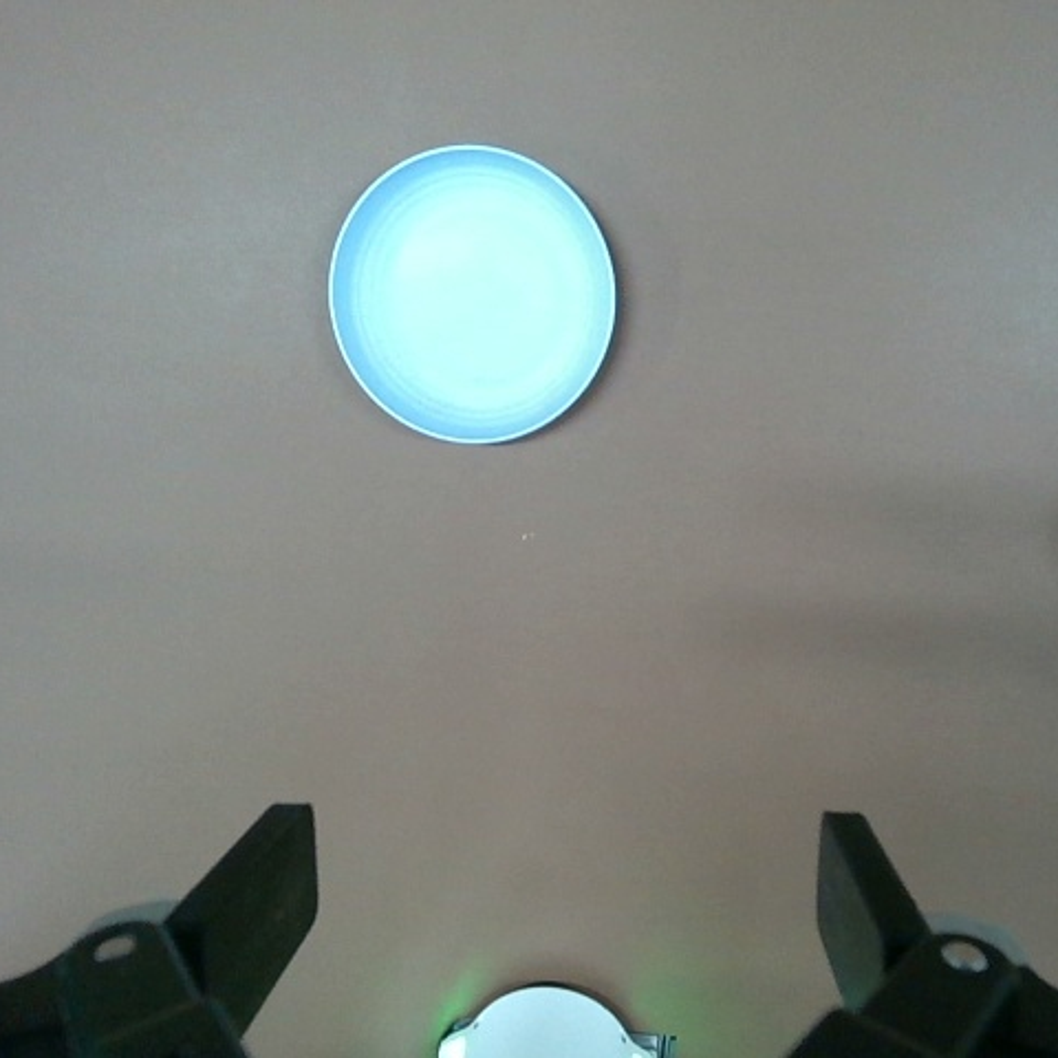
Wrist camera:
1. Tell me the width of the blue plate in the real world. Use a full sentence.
The span of the blue plate from edge to edge is 196 millimeters.
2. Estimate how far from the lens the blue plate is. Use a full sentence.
Looking through the camera, the blue plate is about 598 millimeters away.
